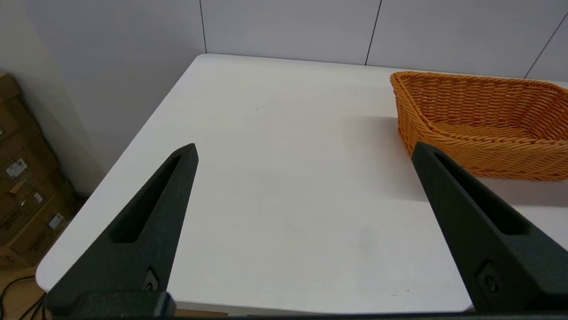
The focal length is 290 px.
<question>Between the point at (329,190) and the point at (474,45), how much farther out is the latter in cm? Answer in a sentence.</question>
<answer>Subtracting the depth of the point at (329,190) from that of the point at (474,45) gives 27.8 centimetres.</answer>
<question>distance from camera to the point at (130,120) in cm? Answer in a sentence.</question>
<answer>From the viewpoint of this photo, the point at (130,120) is 84.9 centimetres away.</answer>
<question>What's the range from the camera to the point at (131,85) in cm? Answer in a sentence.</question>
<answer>The point at (131,85) lies at roughly 76.5 centimetres from the camera.</answer>
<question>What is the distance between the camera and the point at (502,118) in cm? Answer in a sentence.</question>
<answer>From where the picture was taken, the point at (502,118) is about 55.4 centimetres away.</answer>
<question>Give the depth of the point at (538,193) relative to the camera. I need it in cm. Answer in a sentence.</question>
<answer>The distance from the camera to the point at (538,193) is 42.0 centimetres.</answer>
